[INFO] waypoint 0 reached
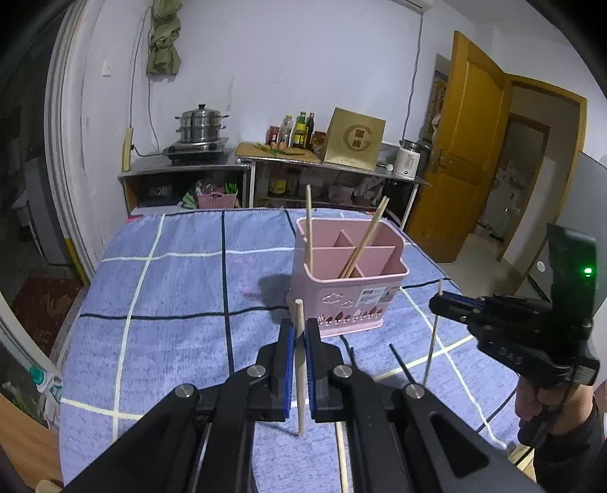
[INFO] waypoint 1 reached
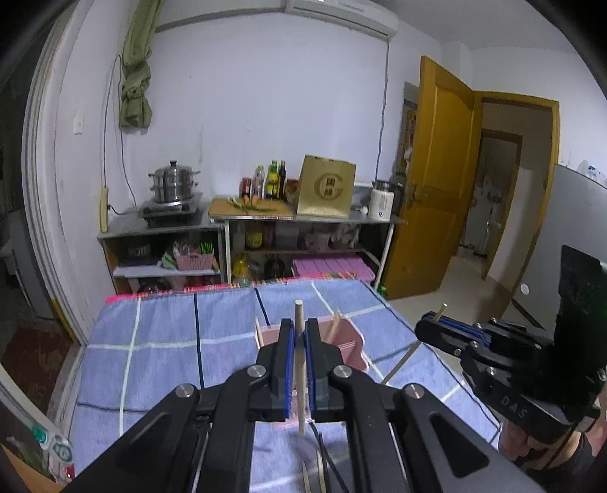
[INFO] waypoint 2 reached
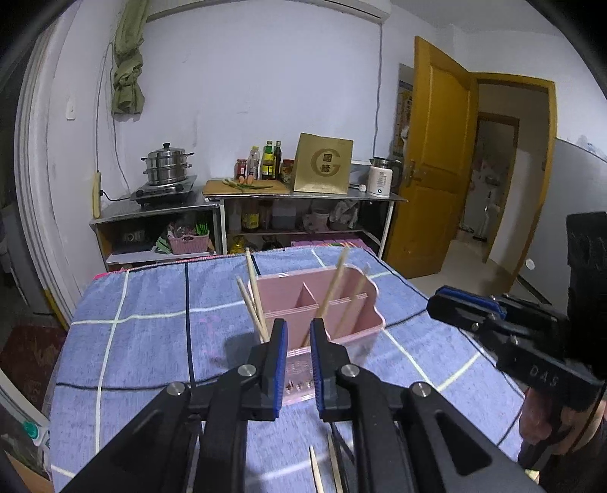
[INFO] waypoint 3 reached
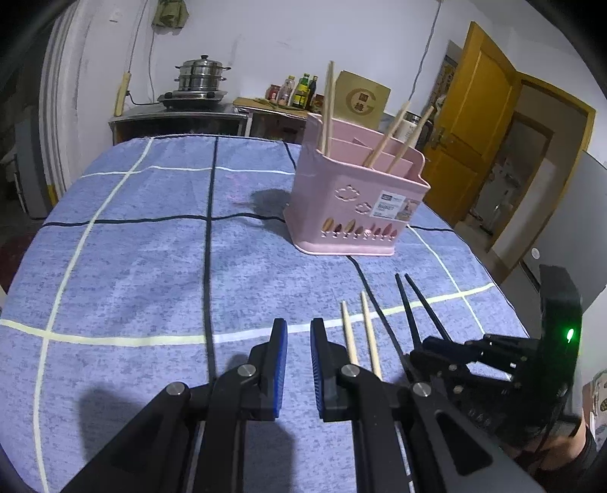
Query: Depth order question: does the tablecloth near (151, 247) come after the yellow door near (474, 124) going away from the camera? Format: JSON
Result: {"value": false}
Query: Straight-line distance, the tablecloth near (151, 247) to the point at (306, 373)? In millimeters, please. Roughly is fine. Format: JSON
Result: {"value_mm": 191}
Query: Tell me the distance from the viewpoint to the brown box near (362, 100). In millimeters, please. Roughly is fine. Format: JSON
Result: {"value_mm": 949}
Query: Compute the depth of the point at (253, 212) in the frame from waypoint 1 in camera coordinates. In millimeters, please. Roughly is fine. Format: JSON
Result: {"value_mm": 1162}
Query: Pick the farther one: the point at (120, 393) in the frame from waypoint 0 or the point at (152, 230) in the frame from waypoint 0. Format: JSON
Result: {"value": "point at (152, 230) in the frame from waypoint 0"}
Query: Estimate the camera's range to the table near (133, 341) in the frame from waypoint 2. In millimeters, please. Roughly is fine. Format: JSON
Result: {"value_mm": 305}
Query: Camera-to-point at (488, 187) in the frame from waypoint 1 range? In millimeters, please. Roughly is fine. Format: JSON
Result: {"value_mm": 2745}
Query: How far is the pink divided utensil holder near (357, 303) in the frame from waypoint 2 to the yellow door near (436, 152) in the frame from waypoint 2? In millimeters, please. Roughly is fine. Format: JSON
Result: {"value_mm": 1633}
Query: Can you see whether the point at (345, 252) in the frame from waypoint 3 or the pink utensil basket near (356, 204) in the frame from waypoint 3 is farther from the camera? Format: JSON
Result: {"value": "point at (345, 252) in the frame from waypoint 3"}
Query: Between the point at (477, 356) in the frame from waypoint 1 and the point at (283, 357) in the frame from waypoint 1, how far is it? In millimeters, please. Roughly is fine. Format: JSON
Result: {"value_mm": 124}
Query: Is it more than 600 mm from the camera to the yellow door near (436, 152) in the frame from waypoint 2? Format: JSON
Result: {"value": true}
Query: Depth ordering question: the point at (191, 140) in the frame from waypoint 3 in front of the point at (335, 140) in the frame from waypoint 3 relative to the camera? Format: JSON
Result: {"value": false}
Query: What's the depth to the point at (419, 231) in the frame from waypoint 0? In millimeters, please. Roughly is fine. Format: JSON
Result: {"value_mm": 1606}
